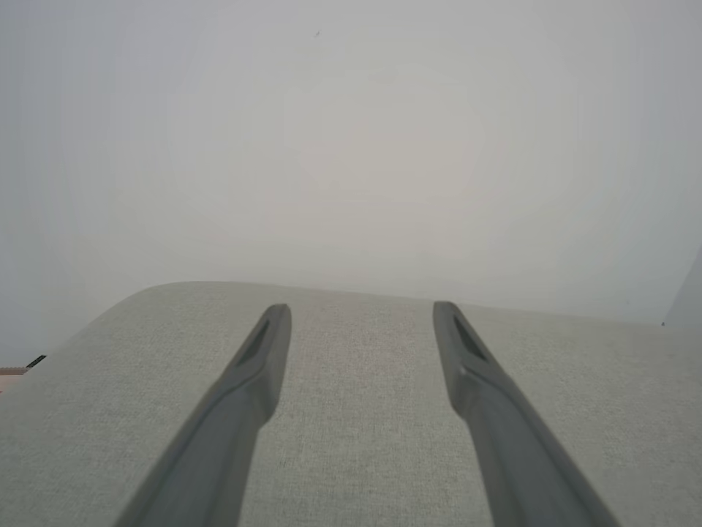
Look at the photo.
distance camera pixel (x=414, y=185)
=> 56 cm
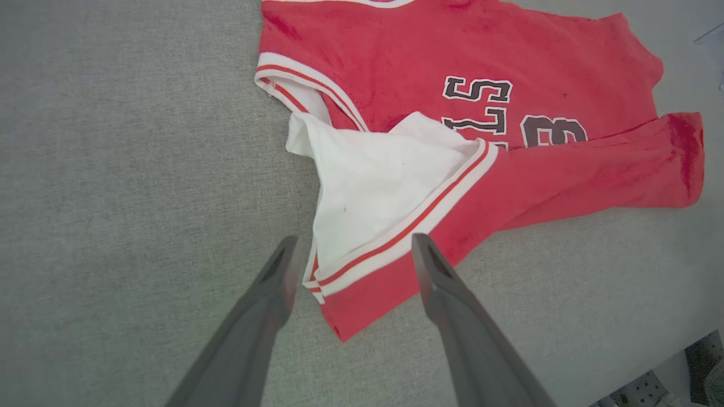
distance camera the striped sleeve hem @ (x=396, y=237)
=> 17 cm
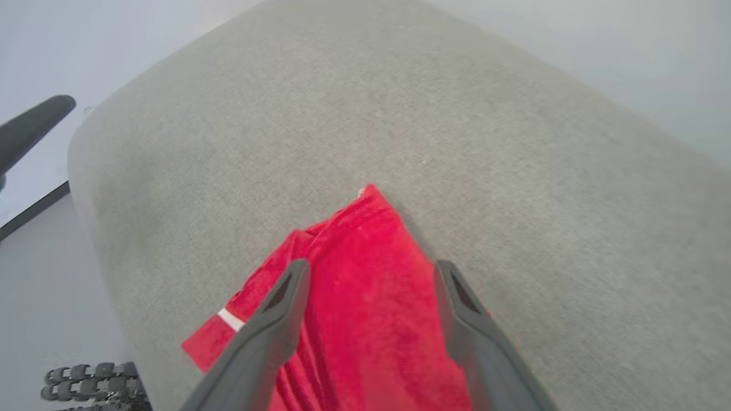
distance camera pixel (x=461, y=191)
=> 26 cm
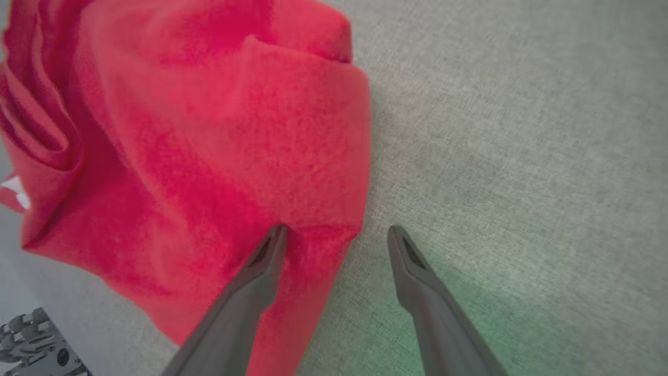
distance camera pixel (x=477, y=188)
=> 11 cm
